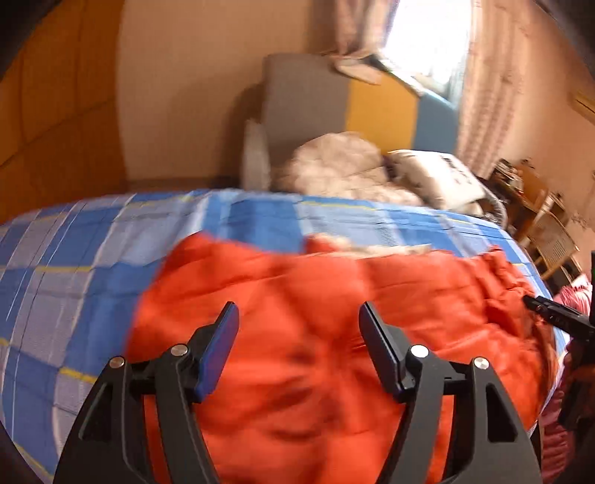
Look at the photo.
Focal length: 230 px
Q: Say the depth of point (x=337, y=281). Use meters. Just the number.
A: 0.166
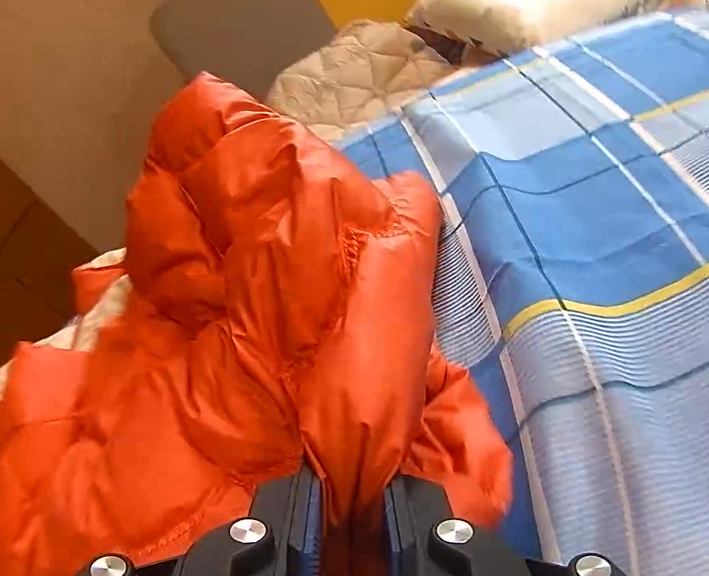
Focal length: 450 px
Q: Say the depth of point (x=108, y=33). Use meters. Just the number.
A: 1.113
